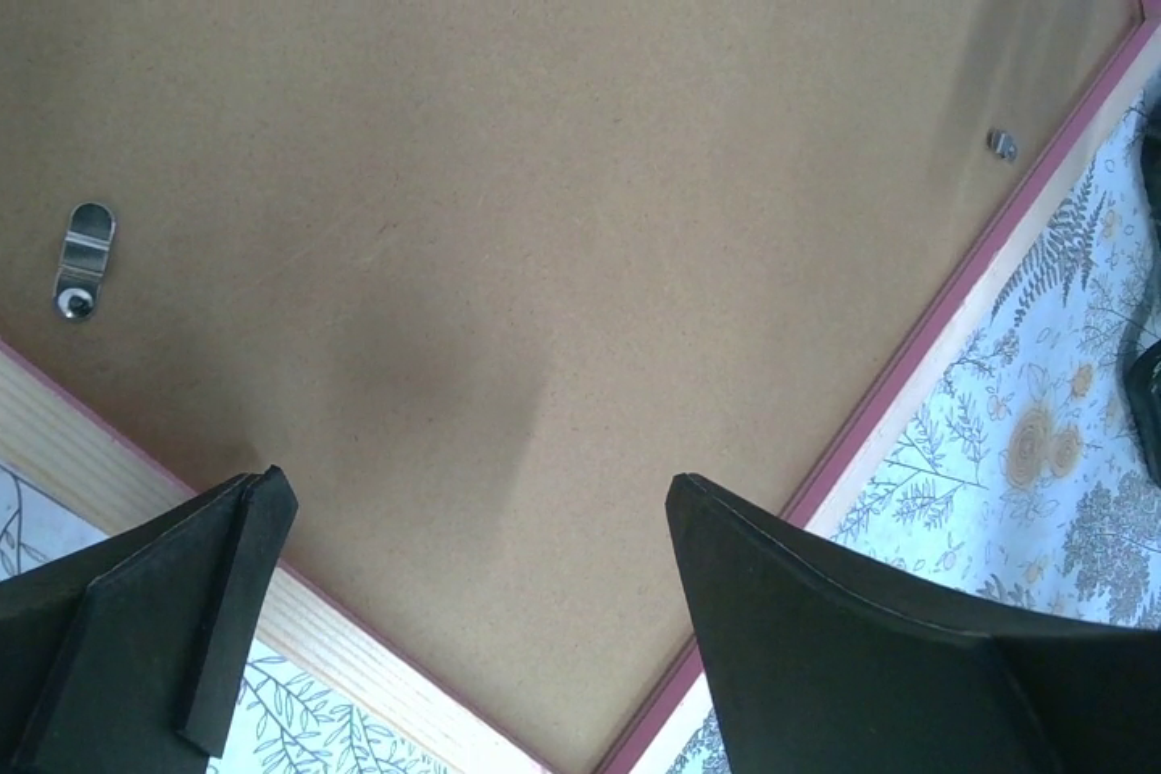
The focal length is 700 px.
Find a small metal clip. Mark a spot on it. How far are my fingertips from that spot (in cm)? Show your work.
Where the fingertips would meet: pixel (470, 482), depth ≈ 14.9 cm
Small metal clip: pixel (91, 234), depth ≈ 13.5 cm
Forward = object depth - fingertip depth = 13.5 - 14.9 = -1.4 cm
Right of the fingertips ≈ -7.4 cm
Down from the fingertips ≈ -5.0 cm
Distance = sqrt(forward^2 + right^2 + down^2) = sqrt((-1.4)^2 + (-7.4)^2 + (-5.0)^2) = 9.0 cm
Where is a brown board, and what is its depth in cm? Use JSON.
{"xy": [540, 242], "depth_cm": 18.5}
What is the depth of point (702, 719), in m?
0.25
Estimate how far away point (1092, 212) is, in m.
0.34
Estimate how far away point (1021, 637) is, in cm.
5.4
